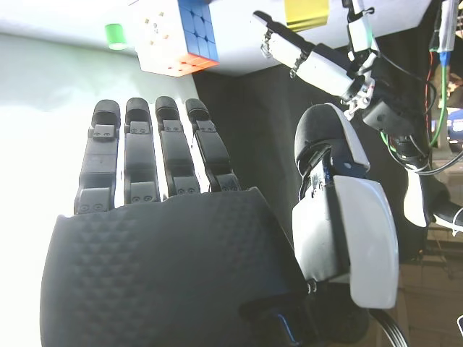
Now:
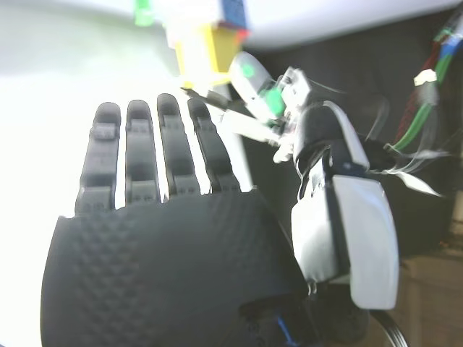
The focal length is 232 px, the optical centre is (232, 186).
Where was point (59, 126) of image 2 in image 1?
[33, 154]
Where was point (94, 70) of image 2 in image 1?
[69, 99]
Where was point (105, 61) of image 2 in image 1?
[80, 90]
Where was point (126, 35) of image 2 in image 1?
[101, 65]
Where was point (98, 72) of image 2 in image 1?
[72, 101]
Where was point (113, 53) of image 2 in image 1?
[88, 83]
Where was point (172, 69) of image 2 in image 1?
[147, 96]
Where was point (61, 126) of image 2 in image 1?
[35, 154]
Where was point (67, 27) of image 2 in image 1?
[42, 59]
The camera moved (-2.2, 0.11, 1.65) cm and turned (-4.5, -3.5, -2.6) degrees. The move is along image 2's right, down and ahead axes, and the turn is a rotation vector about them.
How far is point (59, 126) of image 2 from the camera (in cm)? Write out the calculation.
Same point in image 1: (33, 154)
Lens distortion: too large to triangulate
Estimated depth ≈ 37.9 cm
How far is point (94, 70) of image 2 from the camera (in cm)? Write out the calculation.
Same point in image 1: (69, 99)
Lens distortion: too large to triangulate
Estimated depth ≈ 41.8 cm
